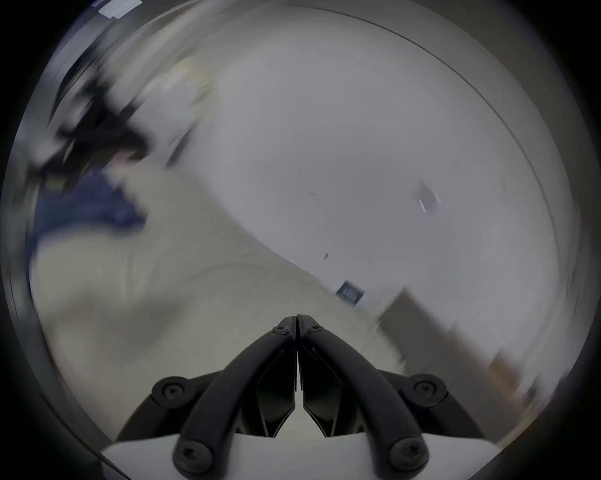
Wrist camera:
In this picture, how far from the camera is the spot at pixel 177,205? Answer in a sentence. The camera sees the spot at pixel 177,205 at a depth of 105.3 centimetres.
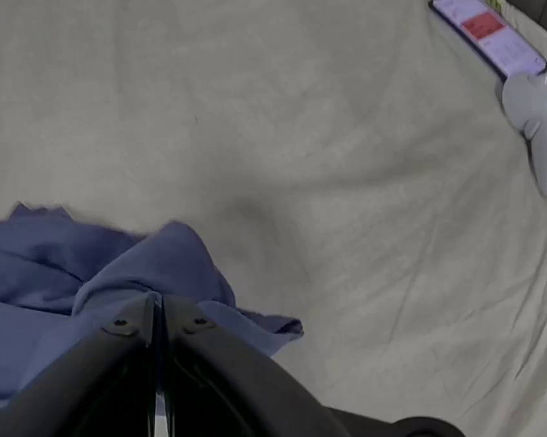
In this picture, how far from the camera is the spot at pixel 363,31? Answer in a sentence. The camera sees the spot at pixel 363,31 at a depth of 36.5 centimetres.
